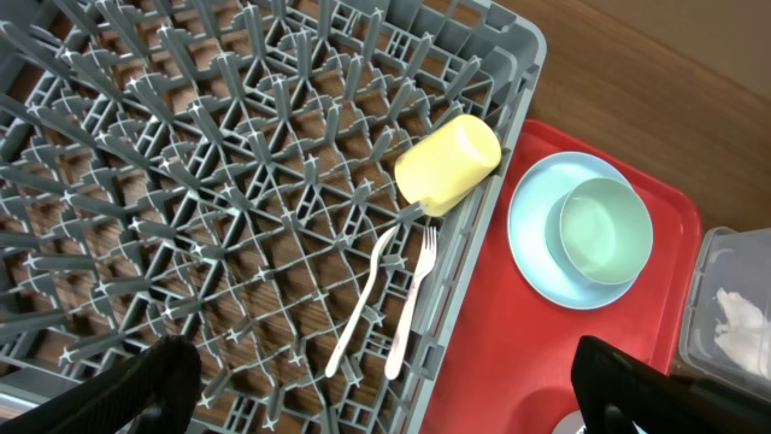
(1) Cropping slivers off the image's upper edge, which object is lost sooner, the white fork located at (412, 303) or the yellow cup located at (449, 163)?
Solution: the yellow cup
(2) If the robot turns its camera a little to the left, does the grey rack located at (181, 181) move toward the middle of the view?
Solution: yes
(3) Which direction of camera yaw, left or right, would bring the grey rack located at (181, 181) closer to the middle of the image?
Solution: left
